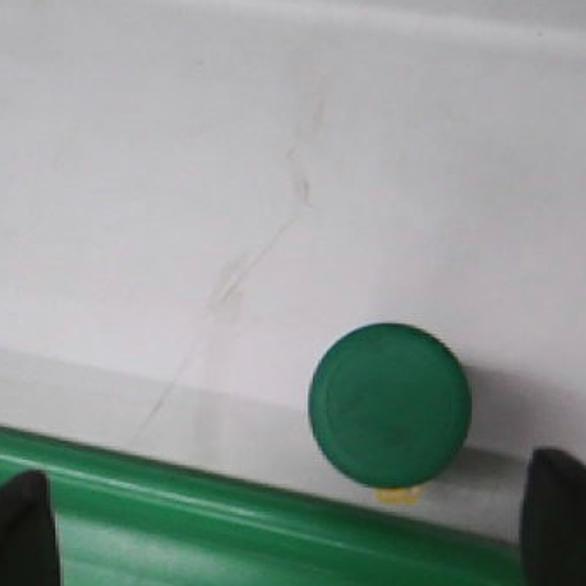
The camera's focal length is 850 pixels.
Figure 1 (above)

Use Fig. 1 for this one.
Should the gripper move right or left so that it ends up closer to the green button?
Right.

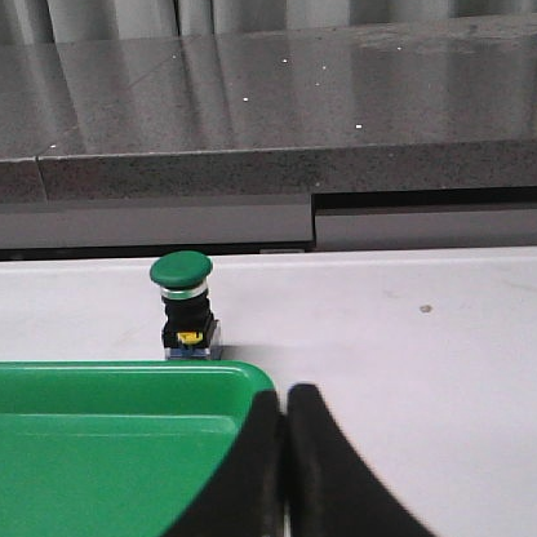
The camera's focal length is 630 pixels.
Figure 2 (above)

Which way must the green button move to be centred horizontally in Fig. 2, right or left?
Right.

